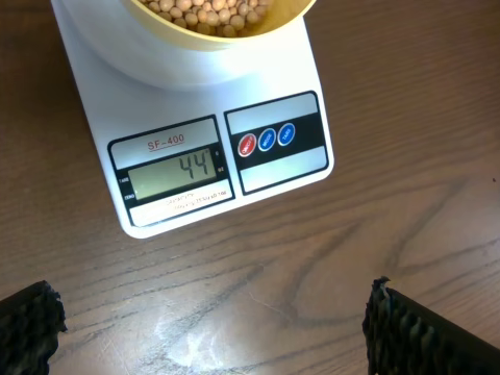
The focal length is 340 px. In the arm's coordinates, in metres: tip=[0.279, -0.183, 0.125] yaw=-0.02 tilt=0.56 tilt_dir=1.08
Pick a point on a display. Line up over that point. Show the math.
Display: at (186, 170)
Where the gripper would land: (159, 245)
Offset right in the image ≈ 0.014 m
Offset up in the image ≈ 0.048 m
Image right, in the arm's axes = (cos(yaw), sin(yaw)) = (cos(-0.02), sin(-0.02)) = (1.000, -0.020)
Image up, in the arm's axes = (-sin(yaw), cos(yaw)) = (0.020, 1.000)
Move = offset right · image right + offset up · image up = 0.014 · (1.000, -0.020) + 0.048 · (0.020, 1.000) = (0.015, 0.048) m
New position = tip + move = (0.279, -0.183) + (0.015, 0.048) = (0.294, -0.135) m
Distance to move = √(0.015² + 0.048²) = 0.050 m
Lined up before the move (within 0.02 m)? 0.050 ≥ 0.02, so no
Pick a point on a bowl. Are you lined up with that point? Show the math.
Bowl: at (161, 26)
Where the gripper would land: (159, 245)
Offset right in the image ≈ -0.010 m
Offset up in the image ≈ 0.104 m
Image right, in the arm's axes = (cos(yaw), sin(yaw)) = (cos(-0.02), sin(-0.02)) = (1.000, -0.020)
Image up, in the arm's axes = (-sin(yaw), cos(yaw)) = (0.020, 1.000)
Move = offset right · image right + offset up · image up = -0.010 · (1.000, -0.020) + 0.104 · (0.020, 1.000) = (-0.008, 0.104) m
New position = tip + move = (0.279, -0.183) + (-0.008, 0.104) = (0.271, -0.079) m
Distance to move = √((-0.008)² + 0.104²) = 0.104 m
Lined up (within 0.02 m)? 0.104 ≥ 0.02, so no
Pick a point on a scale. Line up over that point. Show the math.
Scale: at (207, 119)
Where the gripper would land: (159, 245)
Offset right in the image ≈ 0.025 m
Offset up in the image ≈ 0.081 m
Image right, in the arm's axes = (cos(yaw), sin(yaw)) = (cos(-0.02), sin(-0.02)) = (1.000, -0.020)
Image up, in the arm's axes = (-sin(yaw), cos(yaw)) = (0.020, 1.000)
Move = offset right · image right + offset up · image up = 0.025 · (1.000, -0.020) + 0.081 · (0.020, 1.000) = (0.027, 0.081) m
New position = tip + move = (0.279, -0.183) + (0.027, 0.081) = (0.306, -0.102) m
Distance to move = √(0.027² + 0.081²) = 0.085 m
Lined up before the move (within 0.02 m)? 0.085 ≥ 0.02, so no
